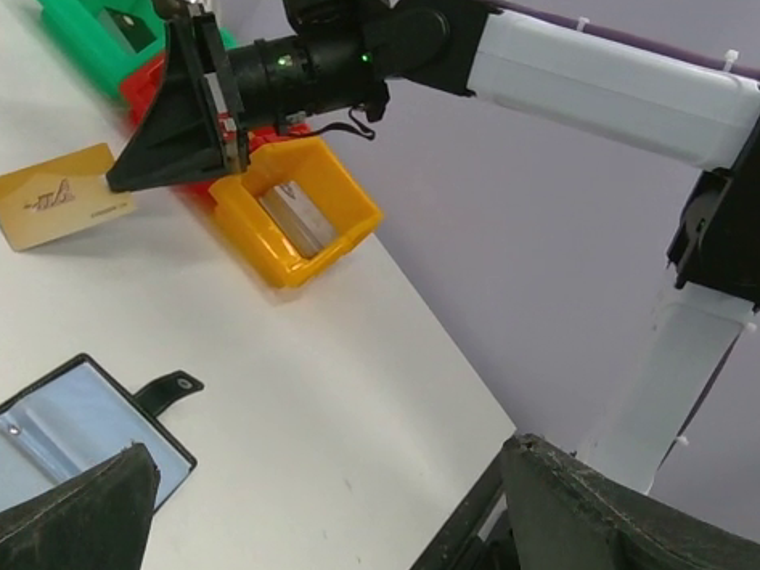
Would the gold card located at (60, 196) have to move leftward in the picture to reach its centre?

no

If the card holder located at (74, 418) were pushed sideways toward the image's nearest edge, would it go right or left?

left

